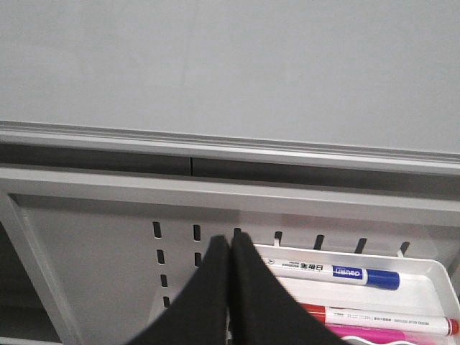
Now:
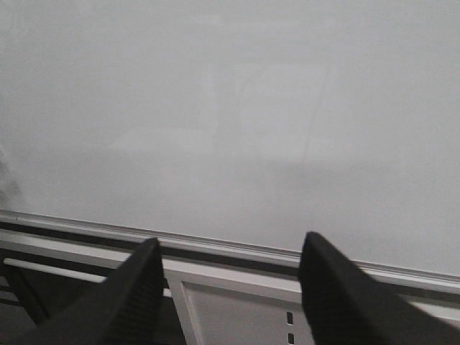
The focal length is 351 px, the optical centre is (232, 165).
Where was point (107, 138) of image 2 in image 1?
out of view
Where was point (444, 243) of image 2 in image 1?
[324, 108]
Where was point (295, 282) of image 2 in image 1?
[161, 180]
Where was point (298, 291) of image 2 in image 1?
[163, 189]
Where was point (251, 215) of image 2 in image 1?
[95, 83]
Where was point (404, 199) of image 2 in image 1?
[283, 46]
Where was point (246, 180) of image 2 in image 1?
[80, 23]
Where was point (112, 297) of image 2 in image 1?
on the gripper
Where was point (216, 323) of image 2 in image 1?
[69, 251]
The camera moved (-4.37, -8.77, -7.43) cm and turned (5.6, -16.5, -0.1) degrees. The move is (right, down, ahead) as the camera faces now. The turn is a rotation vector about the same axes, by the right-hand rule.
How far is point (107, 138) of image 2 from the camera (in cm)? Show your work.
In image 1: out of view, so can't triangulate
Depth by eye ~ 37.2 cm
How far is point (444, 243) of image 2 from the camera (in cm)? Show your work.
In image 1: (324, 108)
Lens distortion: small
Without the rotation = (324, 108) rotated by (-5.6, 16.5, 0.1) degrees = (443, 138)
Disparity in y = 138 - 243 = -105 px
Pixels from centre = 138 - 165 = -27 px
Depth = (focal length * move down - pixels from centre * move ahead) / disparity = (351 * (-8.77) - (-27) * (-7.43)) / (-105) = (-3078.27 - 200.61) / (-105) = -3278.88 / (-105) = 31.2 cm
